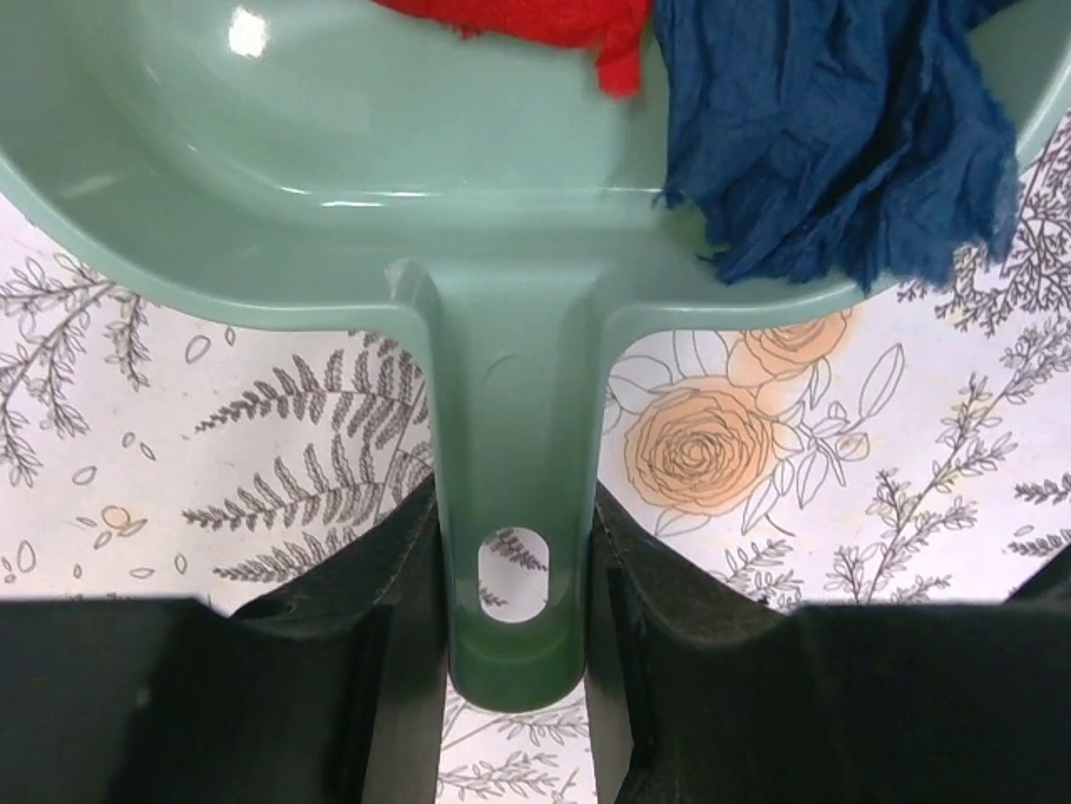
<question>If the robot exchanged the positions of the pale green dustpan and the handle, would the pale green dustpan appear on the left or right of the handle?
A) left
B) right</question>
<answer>B</answer>
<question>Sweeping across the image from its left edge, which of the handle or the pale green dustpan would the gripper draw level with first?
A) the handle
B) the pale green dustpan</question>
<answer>B</answer>
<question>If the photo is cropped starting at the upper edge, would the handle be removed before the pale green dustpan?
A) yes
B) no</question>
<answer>B</answer>
